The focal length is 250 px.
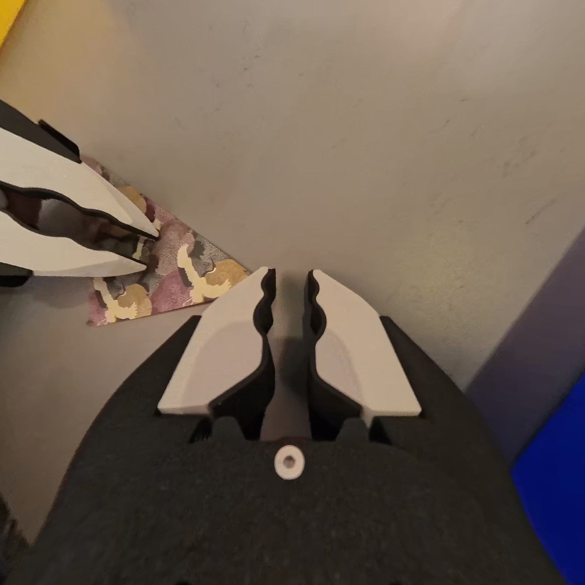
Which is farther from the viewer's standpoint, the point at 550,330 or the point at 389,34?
the point at 389,34

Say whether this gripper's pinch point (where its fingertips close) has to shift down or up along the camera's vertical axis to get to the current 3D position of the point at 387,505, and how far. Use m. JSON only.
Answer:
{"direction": "down", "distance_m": 0.049}

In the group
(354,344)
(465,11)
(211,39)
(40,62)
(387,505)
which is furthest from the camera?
(40,62)

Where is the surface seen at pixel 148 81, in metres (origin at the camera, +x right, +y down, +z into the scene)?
(-0.120, -0.176, 0.205)

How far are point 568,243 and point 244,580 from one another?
0.170 meters

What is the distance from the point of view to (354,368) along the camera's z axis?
7.3 cm

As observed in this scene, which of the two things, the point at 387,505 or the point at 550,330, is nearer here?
the point at 387,505

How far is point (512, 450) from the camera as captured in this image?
0.365 feet

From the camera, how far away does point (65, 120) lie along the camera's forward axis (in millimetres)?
229

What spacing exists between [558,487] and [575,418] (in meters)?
0.028

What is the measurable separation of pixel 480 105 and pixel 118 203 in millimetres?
219

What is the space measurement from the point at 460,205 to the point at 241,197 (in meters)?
0.131

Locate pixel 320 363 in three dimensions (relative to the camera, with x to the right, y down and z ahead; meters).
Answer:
(0.008, 0.022, 0.074)

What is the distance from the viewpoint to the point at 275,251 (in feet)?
0.513

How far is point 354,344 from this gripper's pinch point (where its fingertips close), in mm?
71

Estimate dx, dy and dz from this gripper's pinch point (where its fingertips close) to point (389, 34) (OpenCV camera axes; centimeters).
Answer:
(6.1, -14.9, 0.9)

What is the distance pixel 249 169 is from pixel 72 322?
185 mm

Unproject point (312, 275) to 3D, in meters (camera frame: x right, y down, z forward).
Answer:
(0.009, -0.008, 0.119)

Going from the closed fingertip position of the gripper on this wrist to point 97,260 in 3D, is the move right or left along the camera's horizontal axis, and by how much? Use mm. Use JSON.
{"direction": "left", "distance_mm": 121}

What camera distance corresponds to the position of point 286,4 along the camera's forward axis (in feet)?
0.577

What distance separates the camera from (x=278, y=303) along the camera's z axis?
15.2 centimetres

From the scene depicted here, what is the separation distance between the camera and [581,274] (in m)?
0.112

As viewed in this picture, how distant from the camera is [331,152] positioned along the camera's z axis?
0.154 metres

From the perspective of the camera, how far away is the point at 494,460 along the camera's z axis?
0.053 m

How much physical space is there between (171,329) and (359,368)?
143mm

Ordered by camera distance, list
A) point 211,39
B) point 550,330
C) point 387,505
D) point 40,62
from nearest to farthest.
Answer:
point 387,505 → point 550,330 → point 211,39 → point 40,62

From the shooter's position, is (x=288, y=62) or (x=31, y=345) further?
(x=31, y=345)
